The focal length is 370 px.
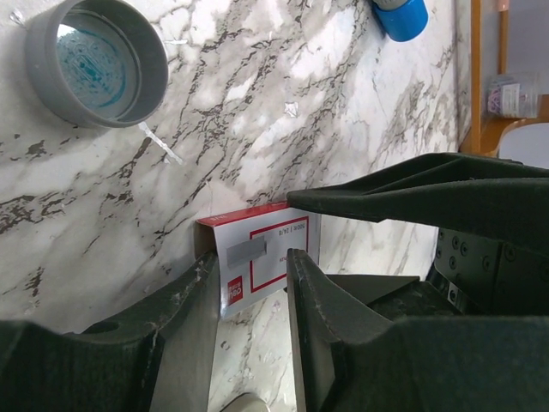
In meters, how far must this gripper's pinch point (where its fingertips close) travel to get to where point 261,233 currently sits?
0.014

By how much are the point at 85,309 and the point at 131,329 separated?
0.052m

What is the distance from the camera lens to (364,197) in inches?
5.92

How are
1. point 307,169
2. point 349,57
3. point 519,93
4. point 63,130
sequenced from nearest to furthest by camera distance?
point 63,130 < point 307,169 < point 349,57 < point 519,93

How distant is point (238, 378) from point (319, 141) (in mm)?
129

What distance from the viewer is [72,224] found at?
0.350 ft

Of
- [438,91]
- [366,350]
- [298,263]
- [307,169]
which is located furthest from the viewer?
[438,91]

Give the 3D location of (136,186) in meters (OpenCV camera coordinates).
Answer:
(-0.045, -0.006, 0.122)

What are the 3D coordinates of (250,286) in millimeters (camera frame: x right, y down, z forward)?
(-10, 35, 160)

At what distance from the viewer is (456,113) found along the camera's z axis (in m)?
0.447

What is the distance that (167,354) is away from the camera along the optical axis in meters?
0.064

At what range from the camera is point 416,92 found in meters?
0.325

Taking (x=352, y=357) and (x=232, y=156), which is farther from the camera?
(x=232, y=156)

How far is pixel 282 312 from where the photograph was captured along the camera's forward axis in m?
0.199

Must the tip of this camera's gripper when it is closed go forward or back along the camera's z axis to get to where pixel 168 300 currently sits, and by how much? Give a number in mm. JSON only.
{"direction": "back", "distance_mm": 59}

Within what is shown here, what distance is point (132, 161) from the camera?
0.393 feet

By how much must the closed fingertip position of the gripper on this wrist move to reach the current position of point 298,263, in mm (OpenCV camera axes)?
(15, -2, -26)

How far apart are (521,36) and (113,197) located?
0.637 m

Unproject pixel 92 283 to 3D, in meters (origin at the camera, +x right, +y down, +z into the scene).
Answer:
(-0.056, 0.024, 0.113)

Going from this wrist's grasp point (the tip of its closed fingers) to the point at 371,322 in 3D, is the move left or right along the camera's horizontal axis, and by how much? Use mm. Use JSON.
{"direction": "right", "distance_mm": 27}

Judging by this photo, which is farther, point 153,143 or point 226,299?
point 226,299

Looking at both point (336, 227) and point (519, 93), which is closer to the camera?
point (336, 227)

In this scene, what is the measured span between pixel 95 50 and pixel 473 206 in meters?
0.125

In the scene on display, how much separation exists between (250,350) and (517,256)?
12.2 centimetres

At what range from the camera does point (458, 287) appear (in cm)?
17.4

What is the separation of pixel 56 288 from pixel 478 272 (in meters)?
0.159

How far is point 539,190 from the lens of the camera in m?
0.103
